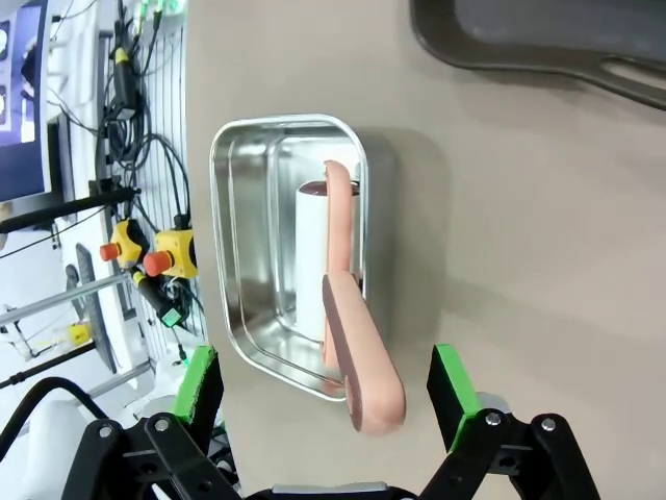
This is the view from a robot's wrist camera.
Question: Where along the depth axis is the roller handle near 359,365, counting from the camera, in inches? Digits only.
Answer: 5.1

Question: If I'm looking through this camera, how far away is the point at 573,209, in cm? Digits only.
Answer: 18.0

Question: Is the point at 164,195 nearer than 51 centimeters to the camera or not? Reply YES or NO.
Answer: NO

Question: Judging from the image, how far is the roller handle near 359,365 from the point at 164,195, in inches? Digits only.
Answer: 25.4

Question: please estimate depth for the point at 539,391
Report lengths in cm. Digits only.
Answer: 21.5

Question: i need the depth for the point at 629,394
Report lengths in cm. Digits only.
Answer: 17.7

